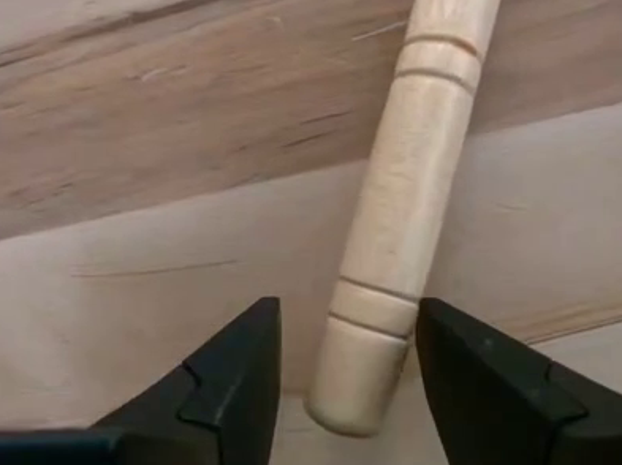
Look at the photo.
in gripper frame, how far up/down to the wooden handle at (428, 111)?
up 0.042 m
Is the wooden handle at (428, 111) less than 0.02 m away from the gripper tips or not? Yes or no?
no
